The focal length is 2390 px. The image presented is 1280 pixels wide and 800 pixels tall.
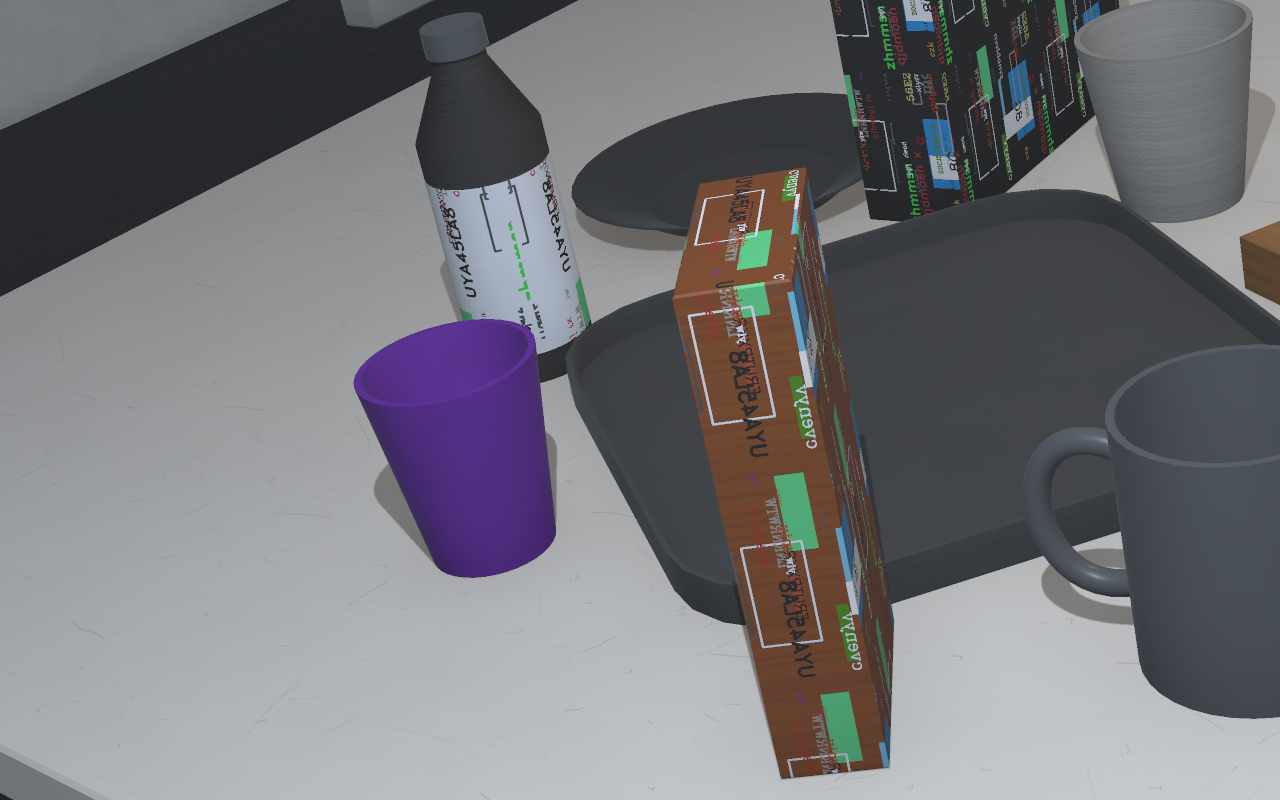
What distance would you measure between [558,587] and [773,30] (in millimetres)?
674

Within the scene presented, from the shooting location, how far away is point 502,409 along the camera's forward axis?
0.958m

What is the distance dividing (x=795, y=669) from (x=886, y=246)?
42.6 centimetres

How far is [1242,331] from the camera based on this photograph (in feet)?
3.410

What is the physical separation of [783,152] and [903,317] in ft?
0.811

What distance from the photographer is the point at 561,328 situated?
114.6cm

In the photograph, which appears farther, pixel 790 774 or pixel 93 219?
pixel 93 219

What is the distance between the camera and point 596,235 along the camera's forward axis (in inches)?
51.39

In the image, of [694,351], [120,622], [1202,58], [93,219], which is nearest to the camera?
[694,351]

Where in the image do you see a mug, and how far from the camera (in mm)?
[1188, 523], 772 mm

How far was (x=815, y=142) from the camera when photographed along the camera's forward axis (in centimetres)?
134.2

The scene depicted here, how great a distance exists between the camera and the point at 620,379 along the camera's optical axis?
112.9 centimetres

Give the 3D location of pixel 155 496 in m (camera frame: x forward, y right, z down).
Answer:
(1.130, -0.229, 0.046)

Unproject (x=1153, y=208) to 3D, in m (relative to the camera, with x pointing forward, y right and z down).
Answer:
(1.161, 0.249, -0.093)

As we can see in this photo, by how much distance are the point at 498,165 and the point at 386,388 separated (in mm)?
150

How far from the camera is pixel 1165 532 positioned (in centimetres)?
78.1

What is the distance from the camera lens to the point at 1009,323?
3.591 ft

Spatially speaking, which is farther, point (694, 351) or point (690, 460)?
point (690, 460)

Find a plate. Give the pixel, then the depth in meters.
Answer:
(719, 149), 1.363 meters
